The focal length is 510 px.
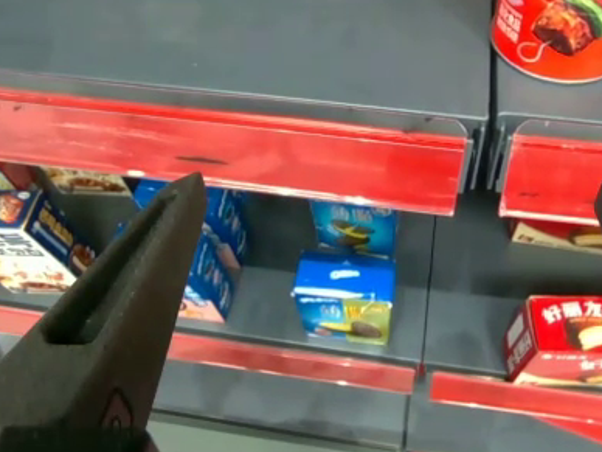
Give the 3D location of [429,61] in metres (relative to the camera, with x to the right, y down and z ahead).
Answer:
(0.062, -0.080, 0.237)

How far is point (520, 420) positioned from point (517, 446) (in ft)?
0.140

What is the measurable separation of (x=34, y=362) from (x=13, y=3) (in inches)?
11.49

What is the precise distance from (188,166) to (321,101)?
7.8 centimetres

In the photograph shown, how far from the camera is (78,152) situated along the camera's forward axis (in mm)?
278

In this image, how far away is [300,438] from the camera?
36.15 inches

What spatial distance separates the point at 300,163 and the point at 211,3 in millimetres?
109

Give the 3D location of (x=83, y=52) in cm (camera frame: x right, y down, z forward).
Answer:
(-11.0, -8.9, 27.2)

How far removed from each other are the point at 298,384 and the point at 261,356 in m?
0.356

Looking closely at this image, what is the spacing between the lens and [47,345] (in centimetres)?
8.0

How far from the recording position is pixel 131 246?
0.325 ft

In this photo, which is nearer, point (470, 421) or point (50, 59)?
point (50, 59)

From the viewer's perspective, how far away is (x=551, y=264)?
59.4 cm

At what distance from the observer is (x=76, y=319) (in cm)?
8.6

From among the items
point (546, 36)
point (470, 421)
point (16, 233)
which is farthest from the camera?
point (470, 421)

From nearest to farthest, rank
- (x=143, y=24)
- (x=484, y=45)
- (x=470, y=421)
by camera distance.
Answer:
(x=484, y=45), (x=143, y=24), (x=470, y=421)

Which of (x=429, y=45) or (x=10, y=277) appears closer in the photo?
(x=429, y=45)

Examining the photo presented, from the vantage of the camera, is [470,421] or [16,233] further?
[470,421]

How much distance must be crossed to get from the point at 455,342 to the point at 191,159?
0.417 m

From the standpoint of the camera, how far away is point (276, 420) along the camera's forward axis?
918mm

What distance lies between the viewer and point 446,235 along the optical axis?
63.5cm

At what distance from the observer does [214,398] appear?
95.2 cm

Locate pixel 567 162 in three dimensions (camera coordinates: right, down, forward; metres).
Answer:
(0.116, -0.028, 0.208)
